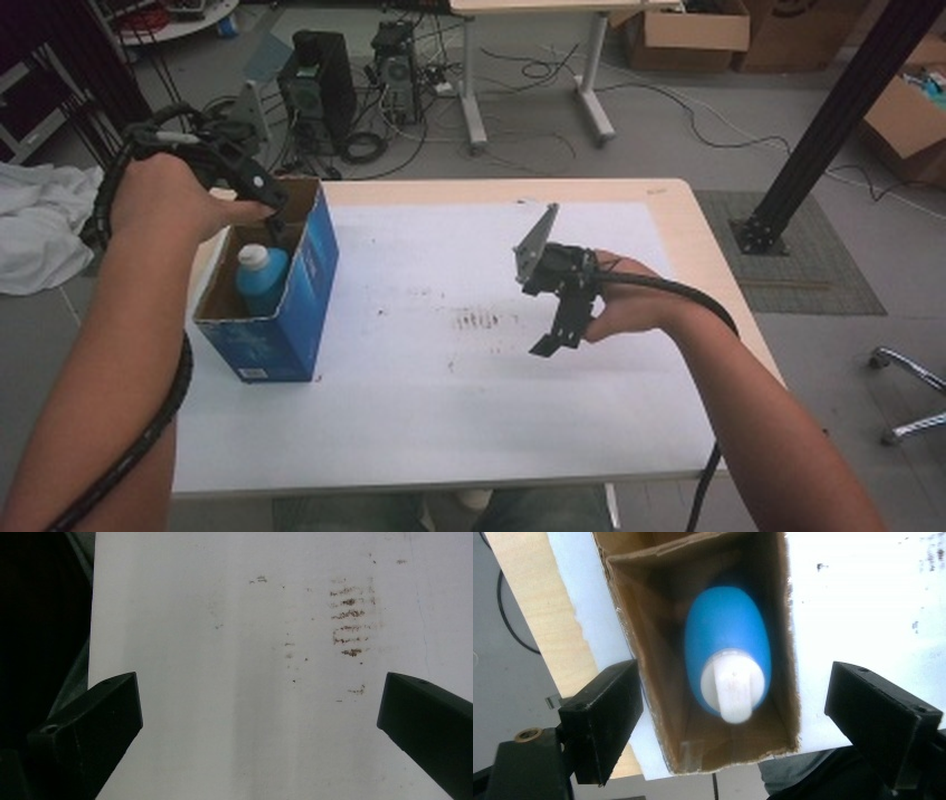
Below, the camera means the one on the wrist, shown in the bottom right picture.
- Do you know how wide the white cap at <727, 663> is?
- approximately 3.2 cm
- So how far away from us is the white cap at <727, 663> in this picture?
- approximately 11.6 cm
